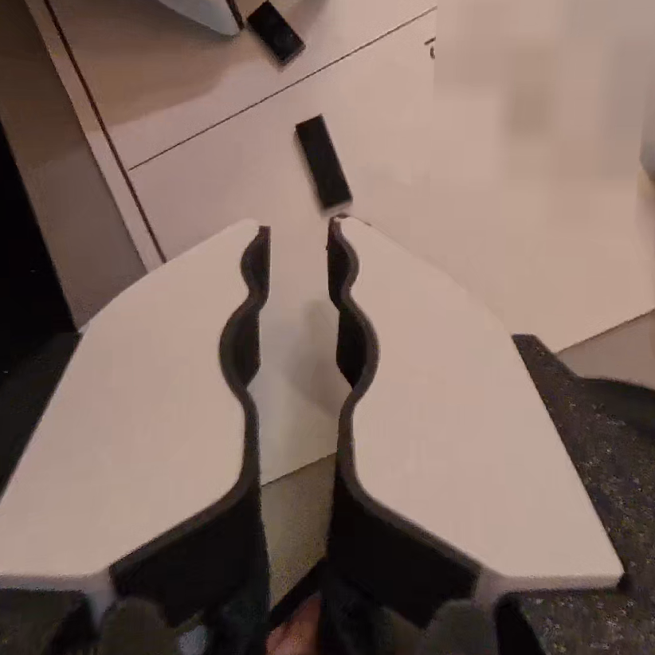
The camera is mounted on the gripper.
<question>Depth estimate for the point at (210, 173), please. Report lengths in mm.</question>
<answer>171</answer>
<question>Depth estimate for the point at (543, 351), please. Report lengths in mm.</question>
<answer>94</answer>
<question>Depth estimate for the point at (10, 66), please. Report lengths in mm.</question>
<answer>178</answer>
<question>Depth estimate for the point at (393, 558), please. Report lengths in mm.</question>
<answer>73</answer>
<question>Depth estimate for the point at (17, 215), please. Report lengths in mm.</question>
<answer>196</answer>
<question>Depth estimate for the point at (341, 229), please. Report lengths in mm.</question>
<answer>120</answer>
